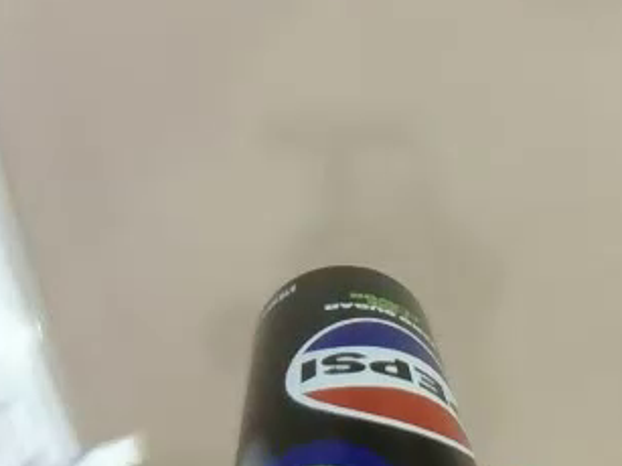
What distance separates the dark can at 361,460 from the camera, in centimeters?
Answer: It's 11.9cm away.
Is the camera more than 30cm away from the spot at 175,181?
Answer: Yes.
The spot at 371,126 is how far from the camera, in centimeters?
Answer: Approximately 40.6cm.
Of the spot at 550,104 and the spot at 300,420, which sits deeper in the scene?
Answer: I think the spot at 550,104.
